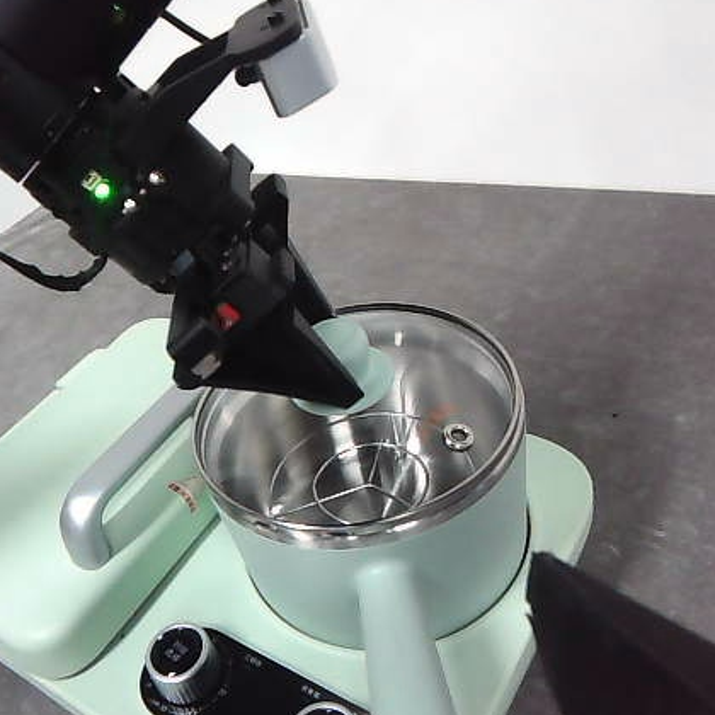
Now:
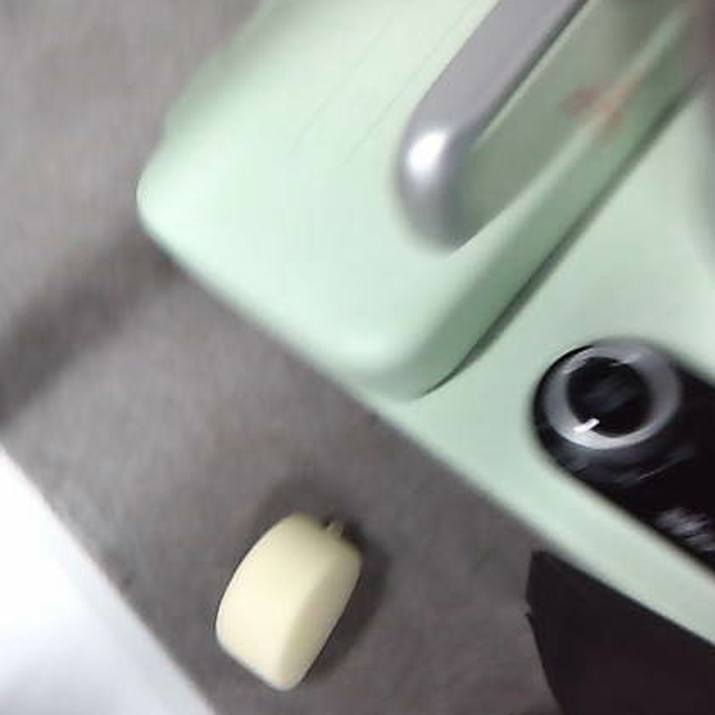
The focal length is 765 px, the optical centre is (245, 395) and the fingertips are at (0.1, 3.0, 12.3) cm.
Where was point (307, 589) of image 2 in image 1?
out of view
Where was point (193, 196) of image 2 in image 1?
out of view
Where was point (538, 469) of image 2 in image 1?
out of view
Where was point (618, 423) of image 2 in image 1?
[180, 667]
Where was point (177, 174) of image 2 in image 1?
out of view
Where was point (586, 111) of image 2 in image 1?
[176, 493]
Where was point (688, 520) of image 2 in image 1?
out of view
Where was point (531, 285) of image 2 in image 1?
[150, 599]
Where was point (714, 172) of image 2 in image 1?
[232, 527]
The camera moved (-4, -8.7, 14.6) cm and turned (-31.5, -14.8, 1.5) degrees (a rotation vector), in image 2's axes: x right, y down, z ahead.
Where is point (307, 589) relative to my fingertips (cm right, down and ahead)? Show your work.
Match in image 1: out of view, so can't triangulate
Estimated depth ≈ 29.3 cm
Right of the camera = (x - centre x) × depth / focal length = (307 - 245) × 29.3 / 765 = 2.4 cm
Down from the camera = (y - centre y) × depth / focal length = (589 - 395) × 29.3 / 765 = 7.4 cm
Offset = (right, down, depth) - fingertips = (2.4, 7.4, 29.3) - (0.1, 3.0, 12.3) = (2.3, 4.4, 17.0) cm
Is that point where the fingertips would close? no
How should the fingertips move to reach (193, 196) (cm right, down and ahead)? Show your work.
Match in image 1: out of view, so can't triangulate
Estimated depth ≈ 31.7 cm
Right of the camera = (x - centre x) × depth / focal length = (193 - 245) × 31.7 / 765 = -2.2 cm
Down from the camera = (y - centre y) × depth / focal length = (196 - 395) × 31.7 / 765 = -8.2 cm
Offset = (right, down, depth) - fingertips = (-2.2, -8.2, 31.7) - (0.1, 3.0, 12.3) = (-2.3, -11.2, 19.4) cm
Is that point where the fingertips would close? no
